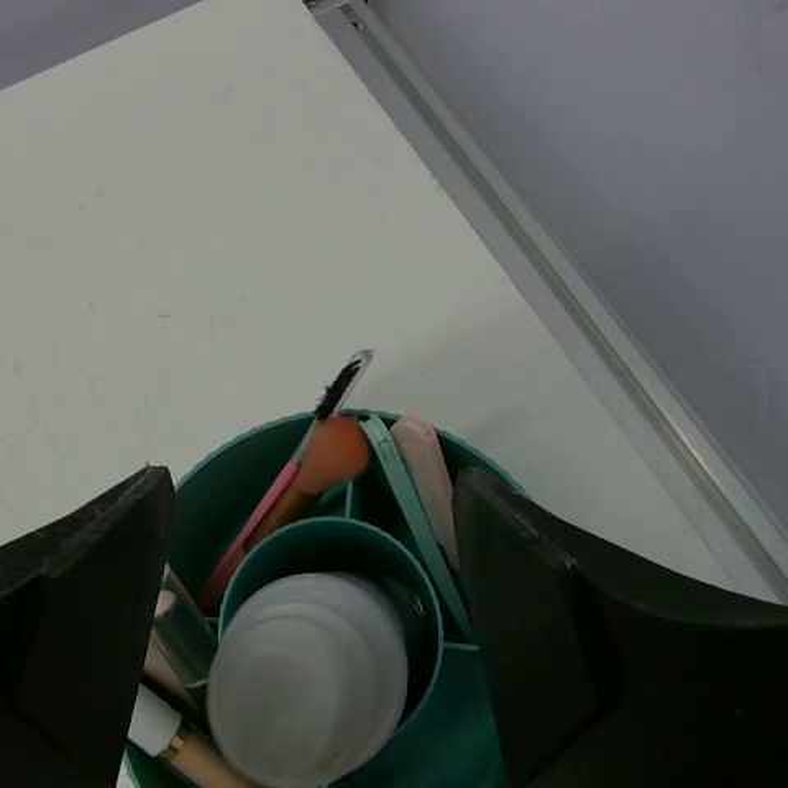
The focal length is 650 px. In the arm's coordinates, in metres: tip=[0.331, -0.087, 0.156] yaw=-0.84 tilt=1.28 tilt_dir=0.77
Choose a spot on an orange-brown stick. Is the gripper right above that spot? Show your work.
Orange-brown stick: at (335, 457)
Going straight down, the gripper lands at: (331, 524)
Offset right in the image ≈ 0.000 m
Offset up in the image ≈ 0.025 m
Image right, in the arm's axes = (cos(yaw), sin(yaw)) = (cos(-0.84), sin(-0.84)) = (0.667, -0.745)
Image up, in the arm's axes = (-sin(yaw), cos(yaw)) = (0.745, 0.667)
Move = offset right × image right + offset up × image up = 0.000 × (0.667, -0.745) + 0.025 × (0.745, 0.667) = (0.019, 0.017) m
Target = tip + move = (0.331, -0.087) + (0.019, 0.017) = (0.350, -0.070) m
Distance to move = √(0.019² + 0.017²) = 0.025 m
Lined up (within 0.02 m)? 0.025 ≥ 0.02, so no
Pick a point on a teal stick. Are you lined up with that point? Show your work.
Teal stick: at (403, 483)
Going straight down, the gripper lands at: (331, 524)
Offset right in the image ≈ 0.022 m
Offset up in the image ≈ 0.020 m
Image right, in the arm's axes = (cos(yaw), sin(yaw)) = (cos(-0.84), sin(-0.84)) = (0.667, -0.745)
Image up, in the arm's axes = (-sin(yaw), cos(yaw)) = (0.745, 0.667)
Move = offset right × image right + offset up × image up = 0.022 × (0.667, -0.745) + 0.020 × (0.745, 0.667) = (0.030, -0.003) m
Target = tip + move = (0.331, -0.087) + (0.030, -0.003) = (0.361, -0.090) m
Distance to move = √(0.030² + (-0.003)²) = 0.030 m
Lined up (within 0.02 m)? 0.030 ≥ 0.02, so no
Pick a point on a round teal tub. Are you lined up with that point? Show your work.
Round teal tub: at (196, 501)
Going straight down, the gripper lands at: (331, 524)
Offset right in the image ≈ -0.052 m
Offset up in the image ≈ 0.017 m
Image right, in the arm's axes = (cos(yaw), sin(yaw)) = (cos(-0.84), sin(-0.84)) = (0.667, -0.745)
Image up, in the arm's axes = (-sin(yaw), cos(yaw)) = (0.745, 0.667)
Move = offset right × image right + offset up × image up = -0.052 × (0.667, -0.745) + 0.017 × (0.745, 0.667) = (-0.022, 0.050) m
Target = tip + move = (0.331, -0.087) + (-0.022, 0.050) = (0.309, -0.037) m
Distance to move = √((-0.022)² + 0.050²) = 0.055 m
Lined up (within 0.02 m)? 0.055 ≥ 0.02, so no
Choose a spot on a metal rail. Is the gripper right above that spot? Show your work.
Metal rail: at (562, 294)
Going straight down, the gripper lands at: (331, 524)
Offset right in the image ≈ 0.115 m
Offset up in the image ≈ 0.154 m
Image right, in the arm's axes = (cos(yaw), sin(yaw)) = (cos(-0.84), sin(-0.84)) = (0.667, -0.745)
Image up, in the arm's axes = (-sin(yaw), cos(yaw)) = (0.745, 0.667)
Move = offset right × image right + offset up × image up = 0.115 × (0.667, -0.745) + 0.154 × (0.745, 0.667) = (0.191, 0.017) m
Target = tip + move = (0.331, -0.087) + (0.191, 0.017) = (0.522, -0.070) m
Distance to move = √(0.191² + 0.017²) = 0.192 m
Lined up (within 0.02 m)? 0.192 ≥ 0.02, so no
